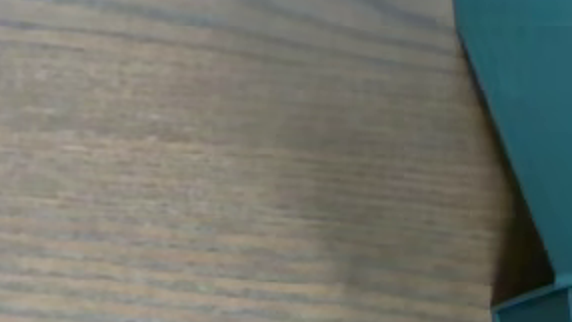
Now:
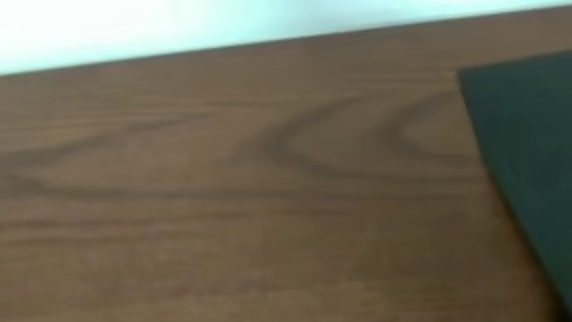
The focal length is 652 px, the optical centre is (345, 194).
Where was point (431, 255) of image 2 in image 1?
[375, 131]
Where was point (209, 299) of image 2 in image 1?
[93, 138]
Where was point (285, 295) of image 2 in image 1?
[191, 148]
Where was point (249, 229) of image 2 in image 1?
[157, 59]
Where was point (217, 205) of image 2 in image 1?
[120, 21]
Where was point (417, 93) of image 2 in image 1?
out of view
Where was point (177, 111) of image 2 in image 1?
out of view
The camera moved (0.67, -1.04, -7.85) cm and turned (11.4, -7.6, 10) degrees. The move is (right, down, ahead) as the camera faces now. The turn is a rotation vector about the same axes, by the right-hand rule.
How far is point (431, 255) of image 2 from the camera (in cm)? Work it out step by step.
Same point in image 1: (375, 131)
Lens distortion: small
Corrected for the turn = (375, 131) rotated by (-11.4, 7.6, -10) degrees = (462, 249)
Parallax in x = 462 - 431 = 31 px
Pixels from centre = 462 - 345 = 117 px
Depth = (focal length × move right - pixels from centre × move ahead) / parallax = (652 × 0.67 - 117 × (-7.85)) / 31 = (436.84 - (-918.45)) / 31 = 1355.29 / 31 = 43.7 cm
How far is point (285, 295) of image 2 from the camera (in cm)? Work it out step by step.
Same point in image 1: (191, 148)
Lens distortion: small
Corrected for the turn = (191, 148) rotated by (-11.4, 7.6, -10) degrees = (285, 297)
Parallax in y = 297 - 295 = 2 px, too small to triangulate
Estimated depth ≈ 42.4 cm
